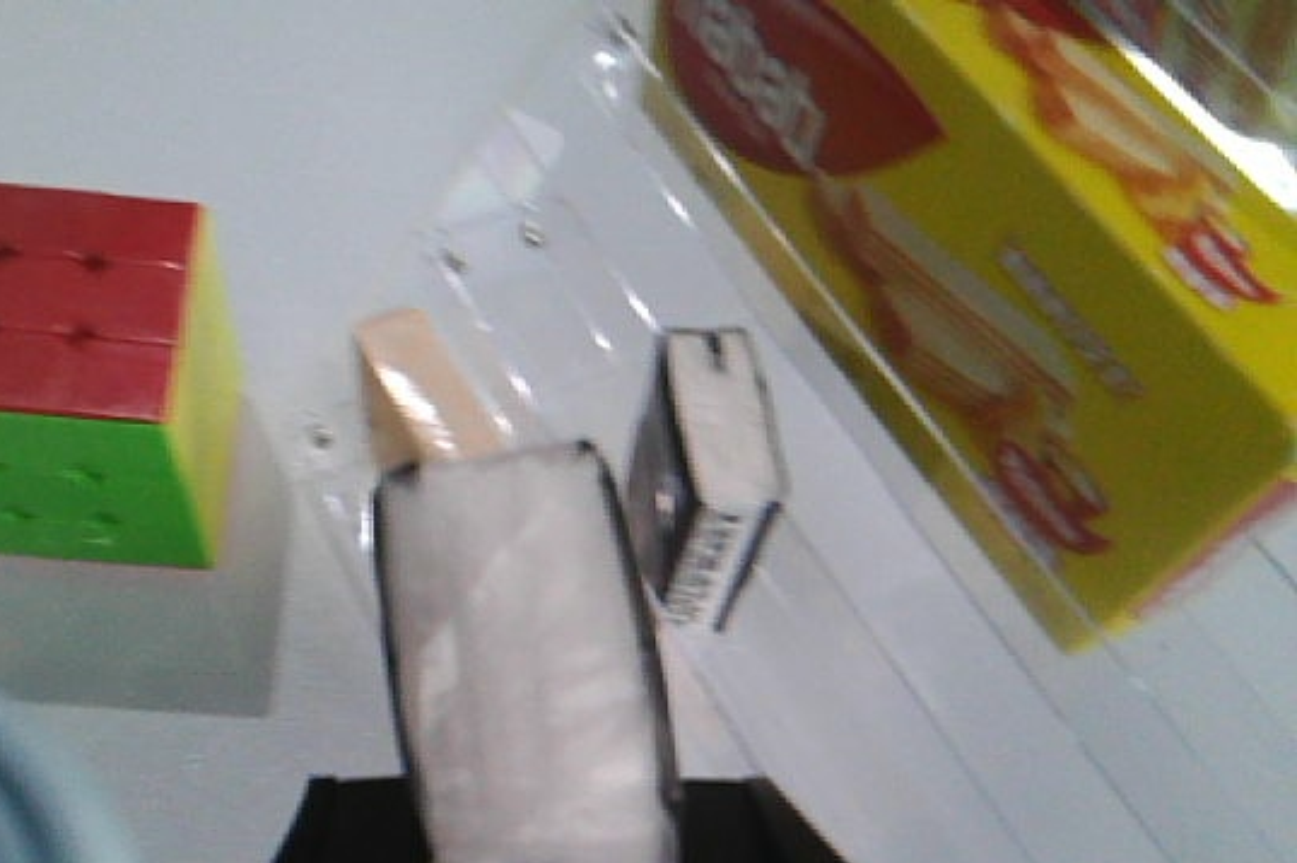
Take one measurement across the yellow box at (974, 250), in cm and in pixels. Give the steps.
Actual size ≈ 9.0 cm
Endpoints: (842, 355), (1164, 102)
Size in pixels = √((1164 - 842)² + (355 - 102)²) = 410 px
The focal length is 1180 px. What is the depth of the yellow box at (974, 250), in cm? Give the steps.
Depth = focal length · actual size / size in pixels = 1180 · 9.0 / 410 = 25.9 cm
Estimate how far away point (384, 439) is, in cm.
39.9
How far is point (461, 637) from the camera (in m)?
0.095
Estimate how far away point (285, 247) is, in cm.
50.6
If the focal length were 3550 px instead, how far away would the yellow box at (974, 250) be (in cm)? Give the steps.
Depth = focal length · actual size / size in pixels = 3550 · 9.0 / 410 = 77.9 cm
